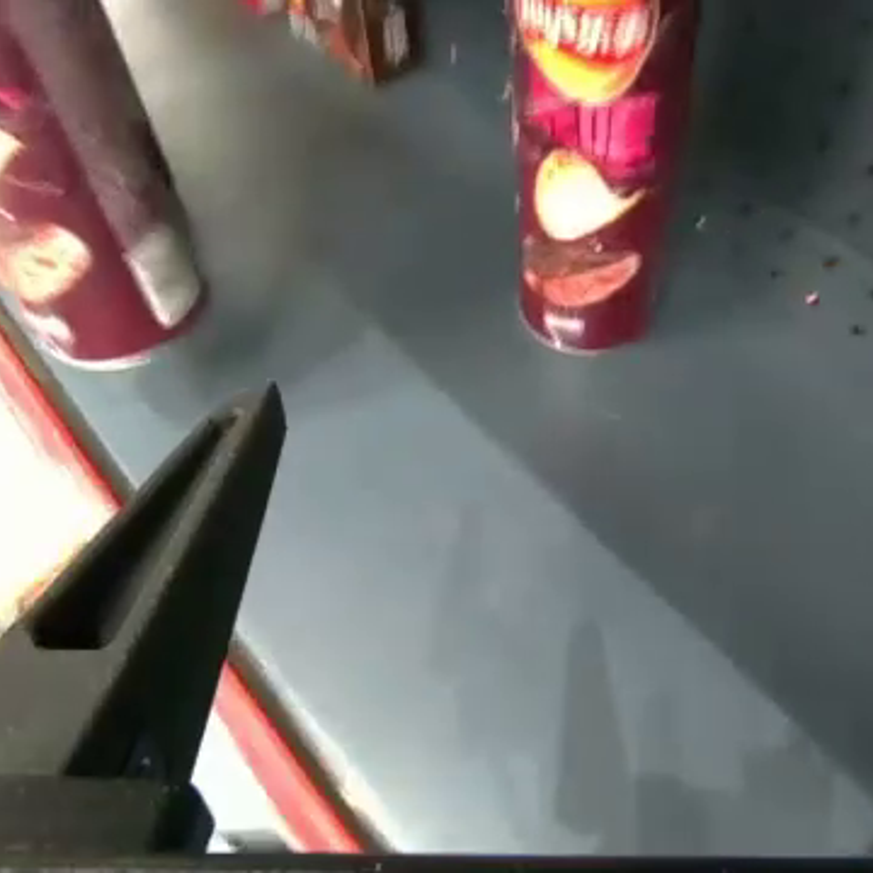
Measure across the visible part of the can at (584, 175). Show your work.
Actual span ≈ 5.9 cm
Opposite edges: (520, 175), (670, 175)
Apparent span = 670 − 520 = 150 px
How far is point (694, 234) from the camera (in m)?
0.407
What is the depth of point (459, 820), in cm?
26.8
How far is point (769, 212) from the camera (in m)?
0.361
